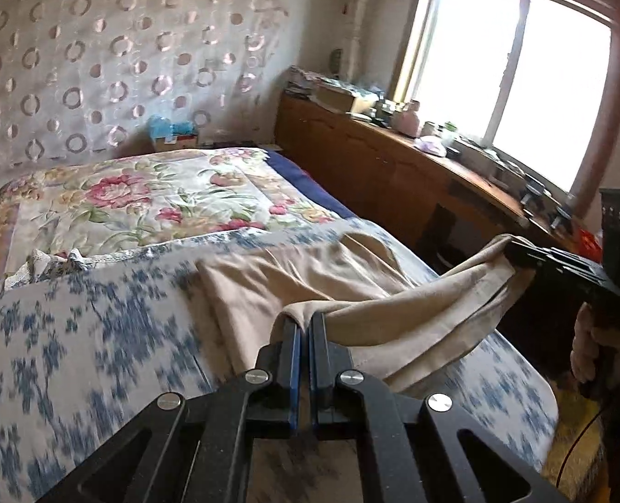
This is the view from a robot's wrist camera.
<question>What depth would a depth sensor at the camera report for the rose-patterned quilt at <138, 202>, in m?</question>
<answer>About 0.82 m</answer>
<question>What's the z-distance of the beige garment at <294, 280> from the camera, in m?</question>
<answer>About 0.30 m</answer>
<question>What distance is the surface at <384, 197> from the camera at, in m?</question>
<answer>About 1.54 m</answer>
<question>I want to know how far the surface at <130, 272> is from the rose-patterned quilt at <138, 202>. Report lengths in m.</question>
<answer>About 0.70 m</answer>
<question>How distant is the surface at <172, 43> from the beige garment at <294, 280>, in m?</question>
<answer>About 1.86 m</answer>
